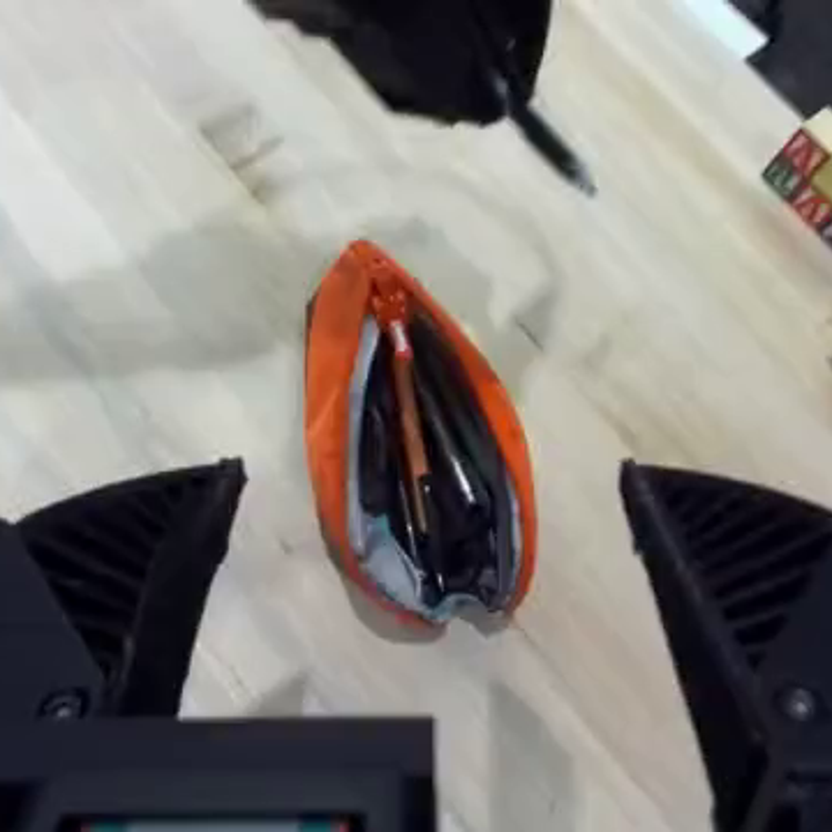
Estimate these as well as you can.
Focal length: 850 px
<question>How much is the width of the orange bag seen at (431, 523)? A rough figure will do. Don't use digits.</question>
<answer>One hundred twelve millimetres.</answer>
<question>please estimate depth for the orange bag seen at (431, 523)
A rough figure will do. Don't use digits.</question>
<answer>Four hundred sixty-eight millimetres.</answer>
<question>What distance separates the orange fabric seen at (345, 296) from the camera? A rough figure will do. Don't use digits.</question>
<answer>Four hundred seventy-three millimetres.</answer>
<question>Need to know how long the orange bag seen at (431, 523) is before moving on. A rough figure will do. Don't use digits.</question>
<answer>One hundred ninety-nine millimetres.</answer>
